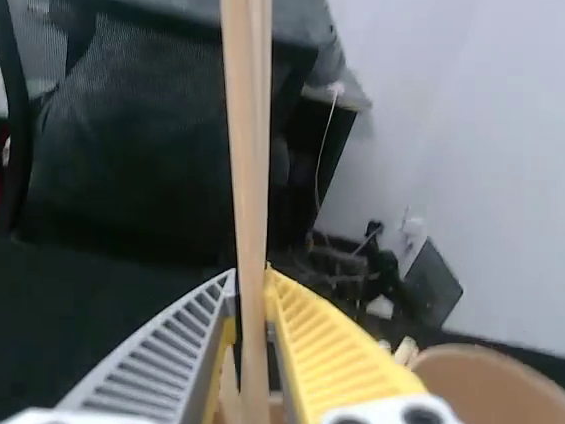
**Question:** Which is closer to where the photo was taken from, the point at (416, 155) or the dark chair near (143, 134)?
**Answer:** dark chair near (143, 134)

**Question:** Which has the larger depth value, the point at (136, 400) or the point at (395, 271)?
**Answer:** point at (395, 271)

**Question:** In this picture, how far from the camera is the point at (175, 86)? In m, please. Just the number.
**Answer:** 0.646

